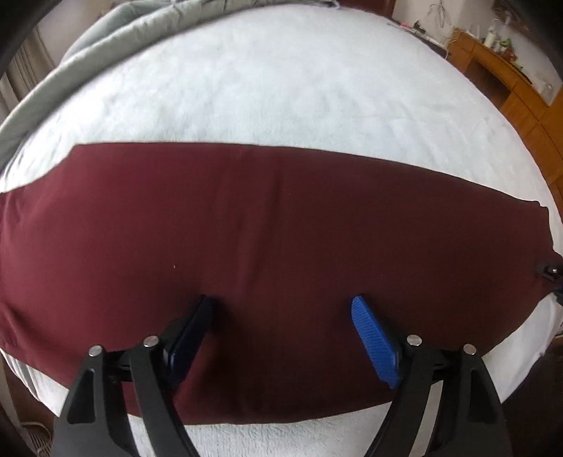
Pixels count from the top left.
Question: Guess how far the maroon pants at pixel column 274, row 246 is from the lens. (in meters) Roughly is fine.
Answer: 0.11 meters

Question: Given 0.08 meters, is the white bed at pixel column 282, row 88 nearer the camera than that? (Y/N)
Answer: N

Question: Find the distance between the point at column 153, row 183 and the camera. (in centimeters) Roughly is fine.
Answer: 12 centimeters

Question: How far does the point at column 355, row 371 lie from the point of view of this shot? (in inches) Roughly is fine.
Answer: 4 inches

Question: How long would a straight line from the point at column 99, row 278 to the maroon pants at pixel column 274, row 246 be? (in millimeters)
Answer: 114 millimeters

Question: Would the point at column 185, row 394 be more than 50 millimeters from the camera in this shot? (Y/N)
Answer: Y

